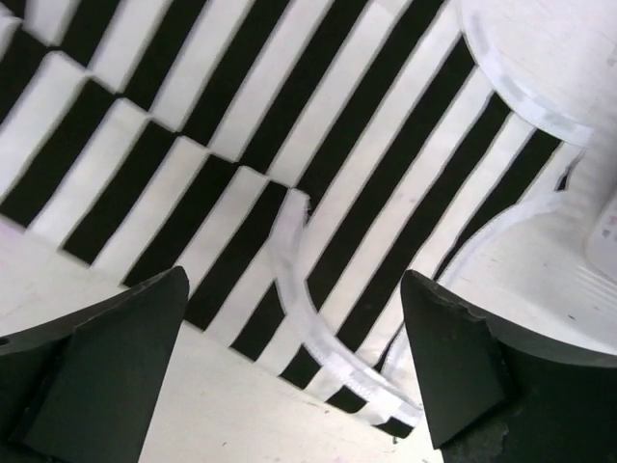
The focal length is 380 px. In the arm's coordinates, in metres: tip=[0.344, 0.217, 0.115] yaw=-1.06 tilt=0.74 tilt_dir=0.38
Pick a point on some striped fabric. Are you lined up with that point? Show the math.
Striped fabric: pixel (361, 105)
Where the gripper would land if lowered straight down: (282, 238)
Gap right in the image: about 0.050 m
Gap up in the image: about 0.085 m
Image right, in the arm's axes = (cos(yaw), sin(yaw)) = (cos(-1.06), sin(-1.06)) = (0.489, -0.872)
Image up, in the arm's axes = (-sin(yaw), cos(yaw)) = (0.872, 0.489)
Move = gap right * image right + gap up * image up = 0.050 * (0.489, -0.872) + 0.085 * (0.872, 0.489) = (0.099, -0.002) m
New position = tip + move = (0.344, 0.217) + (0.099, -0.002) = (0.443, 0.215) m
Length of the move = sqrt(0.099^2 + (-0.002)^2) = 0.099 m
Lined up (within 0.02 m)? 0.099 >= 0.02, so no
